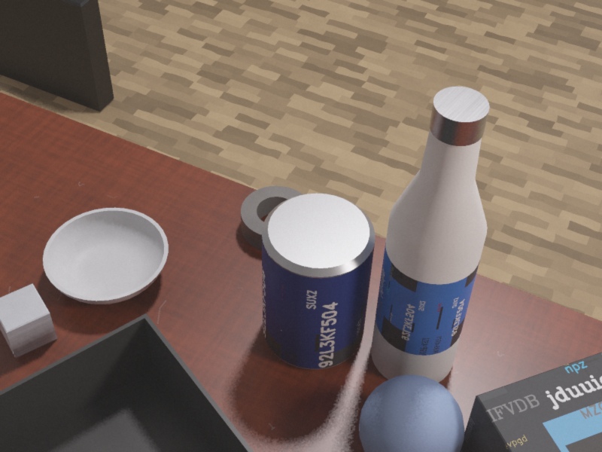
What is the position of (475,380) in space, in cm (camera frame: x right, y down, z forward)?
(12.4, 10.9, 63.4)

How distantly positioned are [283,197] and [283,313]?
154 millimetres

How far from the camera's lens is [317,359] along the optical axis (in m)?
0.62

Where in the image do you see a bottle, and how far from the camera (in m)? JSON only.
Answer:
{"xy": [433, 245], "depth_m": 0.524}

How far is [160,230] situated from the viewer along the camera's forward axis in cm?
69.2

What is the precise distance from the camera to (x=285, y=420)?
60.8cm

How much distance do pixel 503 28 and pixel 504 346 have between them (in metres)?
1.59

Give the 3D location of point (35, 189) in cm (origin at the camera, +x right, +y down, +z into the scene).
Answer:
(-22.4, -3.1, 75.4)

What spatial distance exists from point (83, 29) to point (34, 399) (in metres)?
1.27

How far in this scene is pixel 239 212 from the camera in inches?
29.17

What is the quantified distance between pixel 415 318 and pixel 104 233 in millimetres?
272

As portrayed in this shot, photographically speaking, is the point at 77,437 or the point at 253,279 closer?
the point at 77,437

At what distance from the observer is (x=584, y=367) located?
559mm

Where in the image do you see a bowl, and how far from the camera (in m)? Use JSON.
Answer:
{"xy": [105, 255], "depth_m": 0.700}

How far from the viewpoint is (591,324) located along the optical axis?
2.200ft

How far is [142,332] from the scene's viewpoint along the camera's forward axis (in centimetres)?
59.5

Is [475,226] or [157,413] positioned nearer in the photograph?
[475,226]

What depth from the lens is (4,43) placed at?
186.2cm
